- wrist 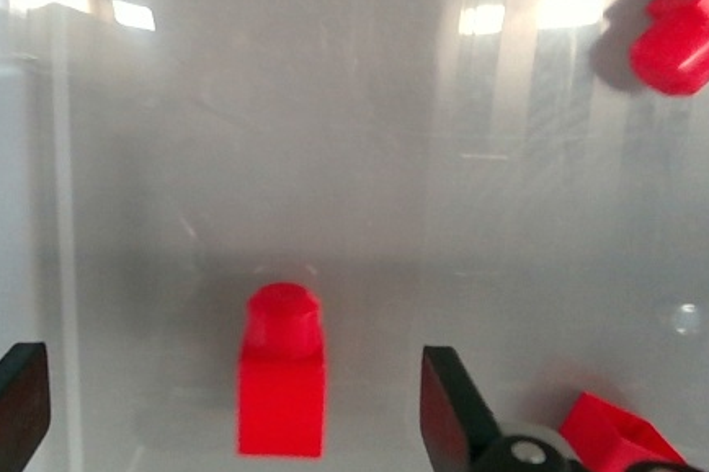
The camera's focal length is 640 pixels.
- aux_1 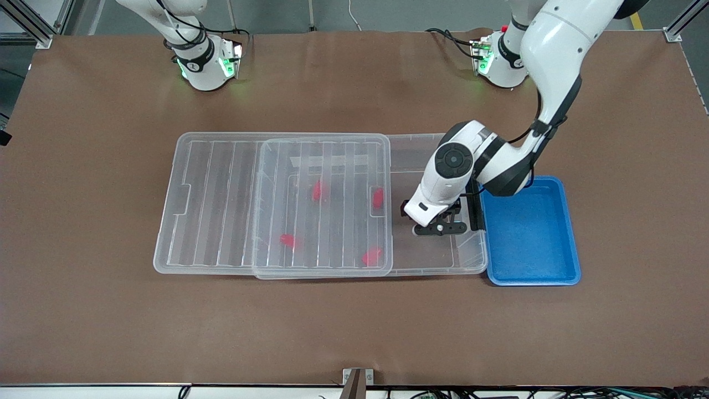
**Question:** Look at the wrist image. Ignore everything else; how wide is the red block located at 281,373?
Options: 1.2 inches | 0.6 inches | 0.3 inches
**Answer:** 1.2 inches

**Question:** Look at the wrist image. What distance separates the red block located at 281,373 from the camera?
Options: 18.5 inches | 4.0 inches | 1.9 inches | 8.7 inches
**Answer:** 8.7 inches

